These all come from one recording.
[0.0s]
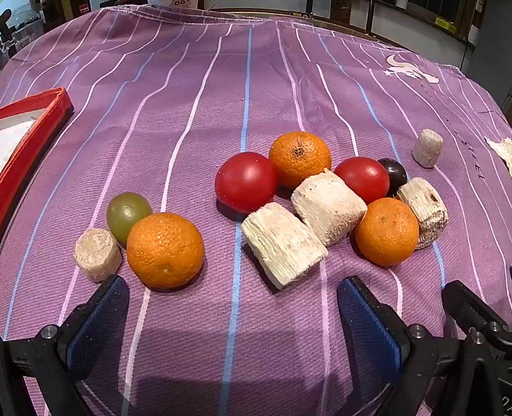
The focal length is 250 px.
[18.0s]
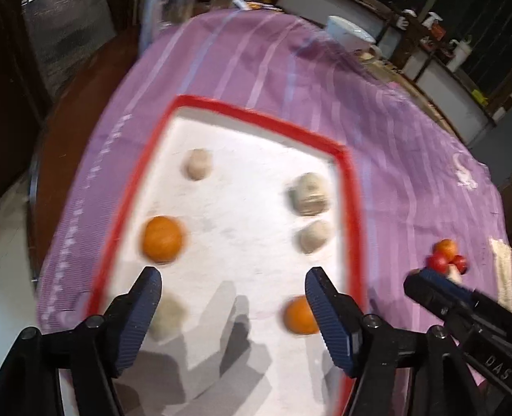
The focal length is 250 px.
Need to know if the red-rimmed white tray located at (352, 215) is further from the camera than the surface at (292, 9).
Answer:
No.
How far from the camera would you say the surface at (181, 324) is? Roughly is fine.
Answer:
16 centimeters.
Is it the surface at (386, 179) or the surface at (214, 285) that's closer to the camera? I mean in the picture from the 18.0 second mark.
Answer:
The surface at (214, 285).
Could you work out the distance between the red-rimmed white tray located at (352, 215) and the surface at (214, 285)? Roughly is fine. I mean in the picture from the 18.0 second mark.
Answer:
15 centimeters.
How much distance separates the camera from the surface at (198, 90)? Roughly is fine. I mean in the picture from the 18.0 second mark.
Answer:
26 centimeters.
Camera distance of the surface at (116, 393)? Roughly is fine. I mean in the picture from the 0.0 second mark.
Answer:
7 centimeters.
